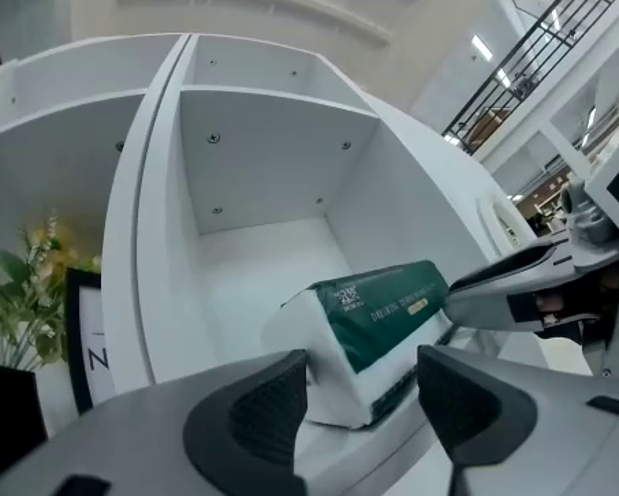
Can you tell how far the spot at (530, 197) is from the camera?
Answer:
323 centimetres from the camera.
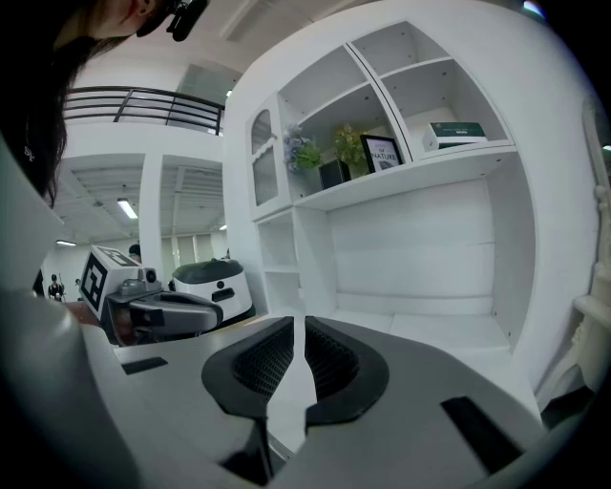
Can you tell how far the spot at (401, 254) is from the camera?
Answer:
52 centimetres from the camera.
